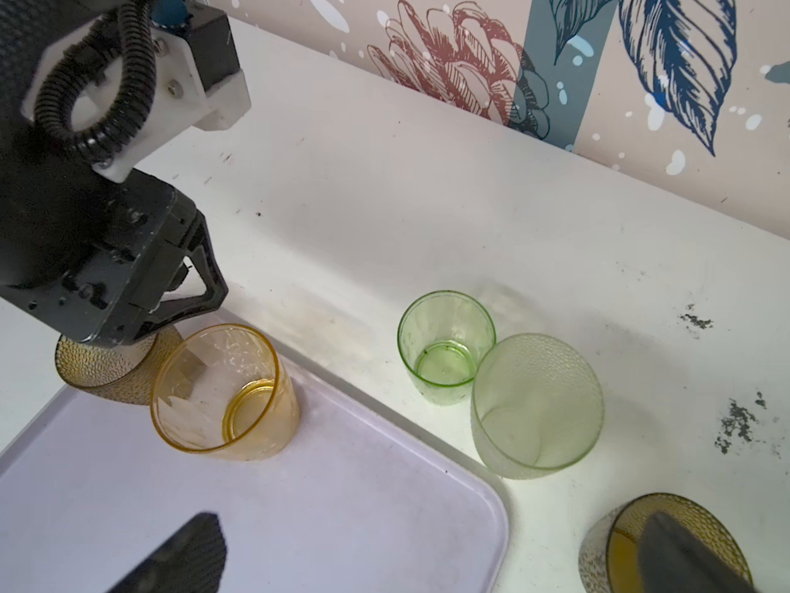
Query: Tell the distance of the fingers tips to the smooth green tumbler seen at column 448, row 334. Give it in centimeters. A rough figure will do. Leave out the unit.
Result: 30
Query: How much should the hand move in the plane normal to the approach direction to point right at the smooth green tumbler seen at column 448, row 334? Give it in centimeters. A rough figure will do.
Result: right 2, down 12
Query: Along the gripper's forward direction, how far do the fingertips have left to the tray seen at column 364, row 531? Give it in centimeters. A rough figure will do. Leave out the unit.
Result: 15
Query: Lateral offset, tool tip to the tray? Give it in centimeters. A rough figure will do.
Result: left 5
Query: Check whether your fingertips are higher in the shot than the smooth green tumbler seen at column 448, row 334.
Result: no
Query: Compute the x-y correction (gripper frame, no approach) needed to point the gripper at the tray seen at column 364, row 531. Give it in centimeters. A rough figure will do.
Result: left 5, down 21
